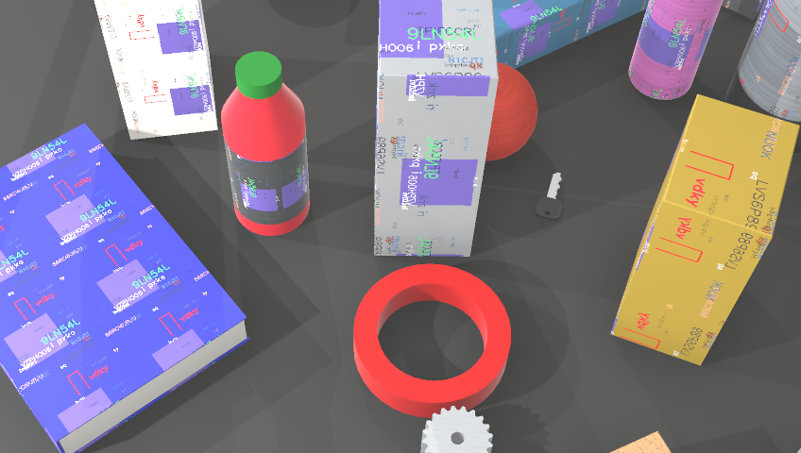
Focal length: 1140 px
[request] Determine the distance from the box @ (707, 228) to the bottle @ (265, 147). [millimetres]
[reply] 290 millimeters
[request] What is the depth value of the key @ (550, 201) (millimetres)?
[reply] 871 millimeters
[request] Please report the distance between the lens and the bottle @ (265, 147). [millimetres]
[reply] 759 millimeters
